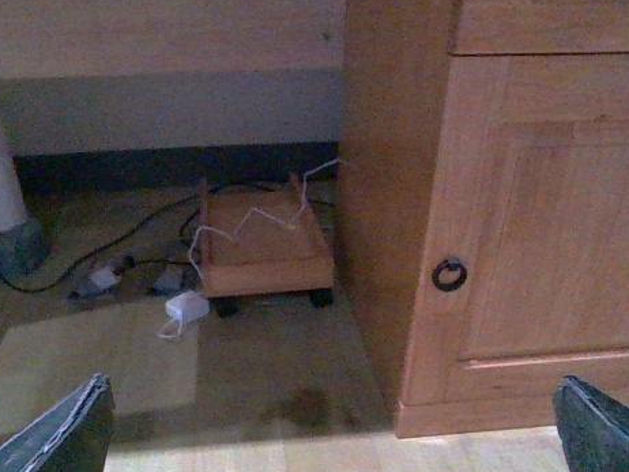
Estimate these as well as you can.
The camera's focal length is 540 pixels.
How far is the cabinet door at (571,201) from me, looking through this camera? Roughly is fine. The camera sees the cabinet door at (571,201) at a depth of 65 cm.
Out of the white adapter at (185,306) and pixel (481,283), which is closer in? Comparing the white adapter at (185,306) and pixel (481,283), the smaller distance from the camera belongs to pixel (481,283).
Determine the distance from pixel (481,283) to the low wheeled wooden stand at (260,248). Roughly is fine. distance from pixel (481,283) to the low wheeled wooden stand at (260,248) is roughly 54 cm
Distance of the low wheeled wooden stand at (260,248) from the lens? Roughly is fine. Relative to the camera, the low wheeled wooden stand at (260,248) sits at a depth of 112 cm.
